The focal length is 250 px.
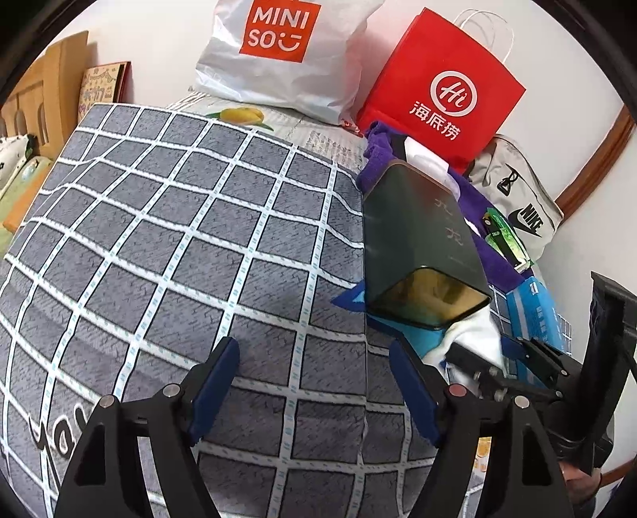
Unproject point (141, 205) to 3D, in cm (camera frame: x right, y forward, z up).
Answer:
(-12.3, 13.7, 5.0)

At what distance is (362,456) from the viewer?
0.101 m

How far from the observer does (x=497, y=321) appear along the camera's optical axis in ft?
0.749

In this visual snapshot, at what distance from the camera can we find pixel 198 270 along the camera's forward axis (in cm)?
13.3

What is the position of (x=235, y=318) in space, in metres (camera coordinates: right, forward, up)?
(-0.043, 0.127, -0.023)

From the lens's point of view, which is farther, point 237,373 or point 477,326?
point 477,326

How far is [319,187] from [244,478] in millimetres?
209

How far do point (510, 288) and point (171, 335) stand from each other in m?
0.378

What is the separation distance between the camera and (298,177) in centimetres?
19.8

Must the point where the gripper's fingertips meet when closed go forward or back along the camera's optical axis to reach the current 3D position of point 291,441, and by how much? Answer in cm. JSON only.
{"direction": "back", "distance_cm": 3.3}

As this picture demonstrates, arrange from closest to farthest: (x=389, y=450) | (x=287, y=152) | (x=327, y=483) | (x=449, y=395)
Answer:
(x=449, y=395), (x=327, y=483), (x=389, y=450), (x=287, y=152)

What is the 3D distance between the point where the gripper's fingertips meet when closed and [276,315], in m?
0.025

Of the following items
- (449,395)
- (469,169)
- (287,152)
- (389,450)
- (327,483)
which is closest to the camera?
(449,395)

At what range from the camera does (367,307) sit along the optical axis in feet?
0.524

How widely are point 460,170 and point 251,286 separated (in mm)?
448

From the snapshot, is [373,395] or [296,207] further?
[296,207]

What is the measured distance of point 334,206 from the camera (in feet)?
0.636

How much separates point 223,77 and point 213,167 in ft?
0.687

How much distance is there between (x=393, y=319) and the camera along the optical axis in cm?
17.0

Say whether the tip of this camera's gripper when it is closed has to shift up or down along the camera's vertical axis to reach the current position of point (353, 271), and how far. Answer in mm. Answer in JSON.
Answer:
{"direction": "up", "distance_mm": 38}

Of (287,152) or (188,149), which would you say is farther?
(287,152)

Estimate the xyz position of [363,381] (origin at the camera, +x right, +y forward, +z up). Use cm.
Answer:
(2.7, 12.5, -5.8)

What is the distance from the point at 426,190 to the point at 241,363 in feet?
0.581

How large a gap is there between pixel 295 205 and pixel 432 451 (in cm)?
20.7

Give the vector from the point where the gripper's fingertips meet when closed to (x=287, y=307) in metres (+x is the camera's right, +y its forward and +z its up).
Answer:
(-0.015, 0.010, 0.017)

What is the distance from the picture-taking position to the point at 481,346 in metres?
0.149

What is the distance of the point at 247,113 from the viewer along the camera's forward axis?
0.259m
